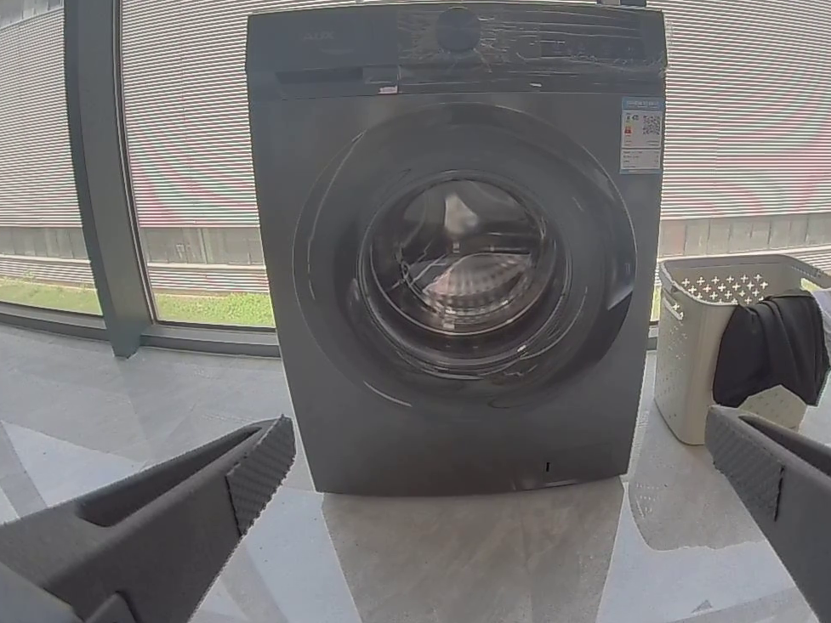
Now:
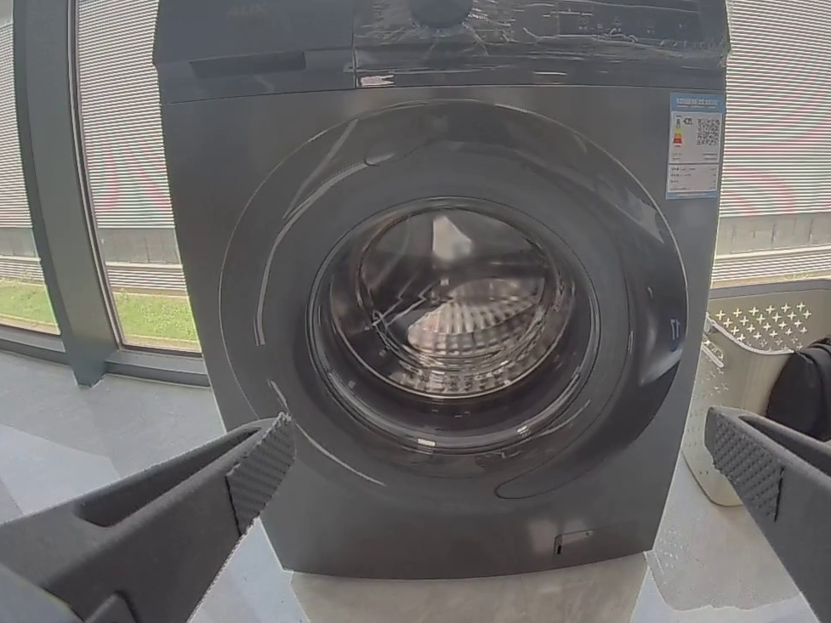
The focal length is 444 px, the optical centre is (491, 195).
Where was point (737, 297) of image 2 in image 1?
[701, 268]
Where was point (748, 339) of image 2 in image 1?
[704, 297]
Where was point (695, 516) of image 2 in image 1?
[663, 450]
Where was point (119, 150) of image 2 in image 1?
[161, 144]
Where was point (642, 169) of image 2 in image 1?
[601, 153]
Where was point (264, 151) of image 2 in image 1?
[329, 137]
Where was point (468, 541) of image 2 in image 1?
[473, 456]
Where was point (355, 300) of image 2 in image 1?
[392, 249]
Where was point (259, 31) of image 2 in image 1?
[328, 51]
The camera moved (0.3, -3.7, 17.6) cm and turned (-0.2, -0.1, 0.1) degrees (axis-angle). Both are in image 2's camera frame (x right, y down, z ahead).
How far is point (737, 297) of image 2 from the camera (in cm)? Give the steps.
Same point in image 1: (701, 268)
Lens distortion: too large to triangulate
Estimated depth ≈ 81.0 cm
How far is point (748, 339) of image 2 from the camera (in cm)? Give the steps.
Same point in image 1: (704, 297)
Lens distortion: too large to triangulate
Estimated depth ≈ 82.9 cm
